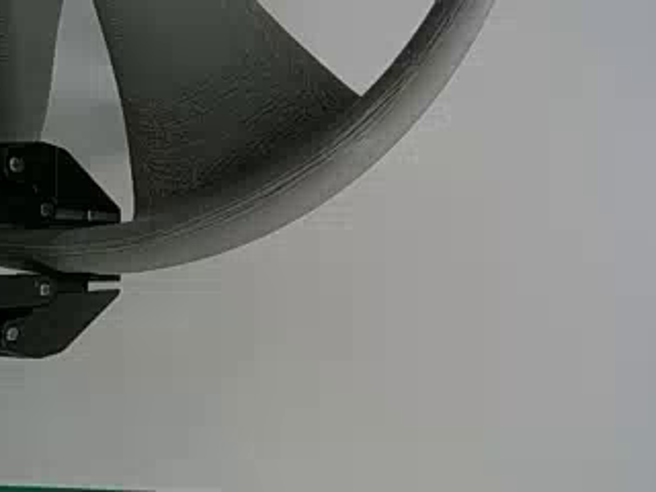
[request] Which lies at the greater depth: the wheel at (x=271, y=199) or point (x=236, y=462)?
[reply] Point (x=236, y=462)
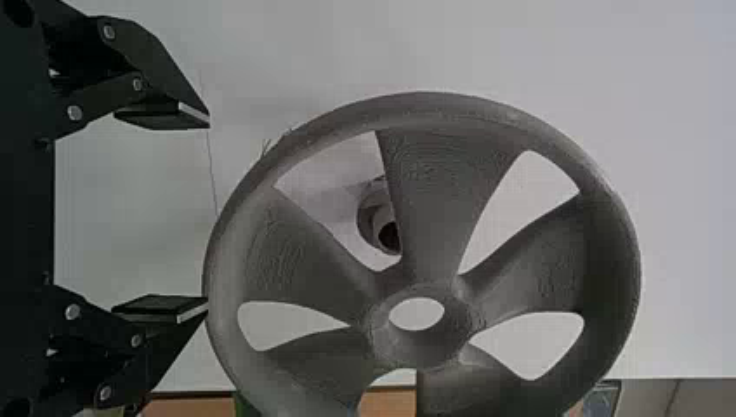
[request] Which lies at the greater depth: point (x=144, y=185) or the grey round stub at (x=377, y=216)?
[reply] Point (x=144, y=185)
